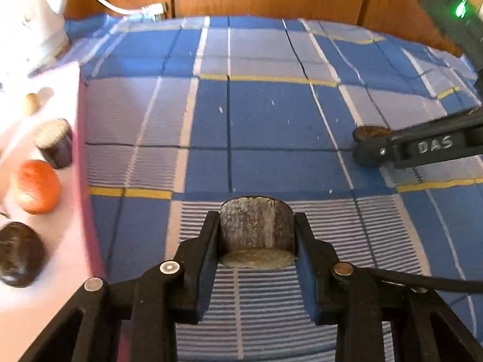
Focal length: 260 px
Measured across, the cut dark cylinder located at (256, 225) comes to 3.1 cm.
